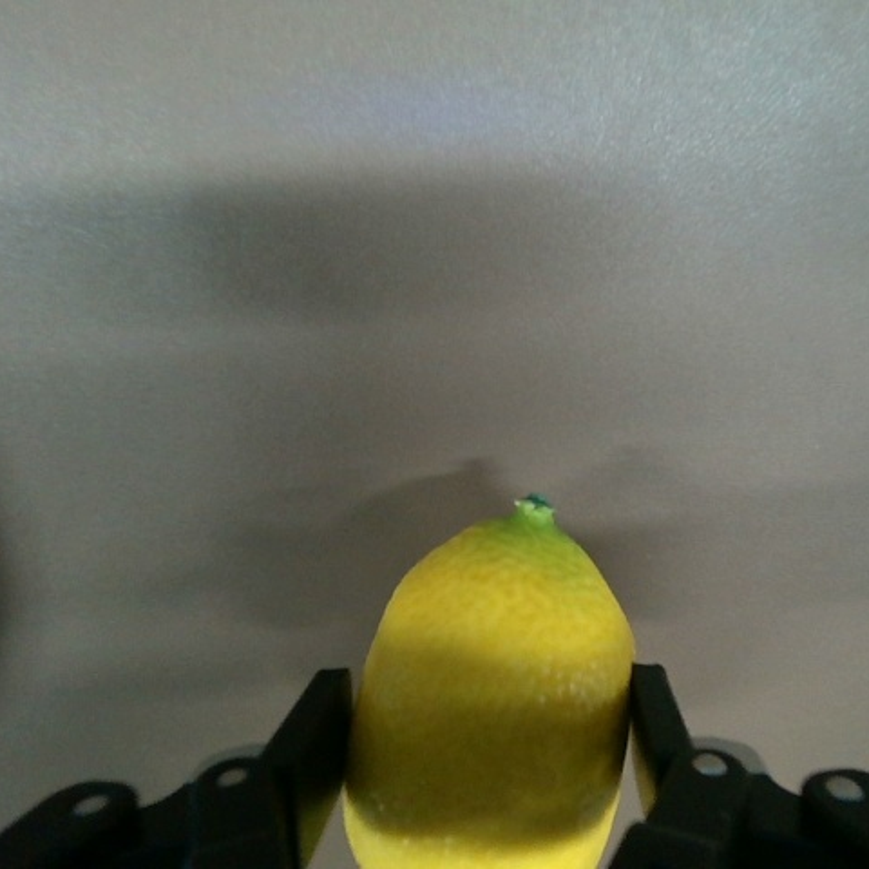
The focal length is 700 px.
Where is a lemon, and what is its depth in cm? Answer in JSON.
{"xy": [489, 728], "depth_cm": 12.7}
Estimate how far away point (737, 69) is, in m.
0.15
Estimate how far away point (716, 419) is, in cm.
18.2
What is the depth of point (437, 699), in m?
0.13
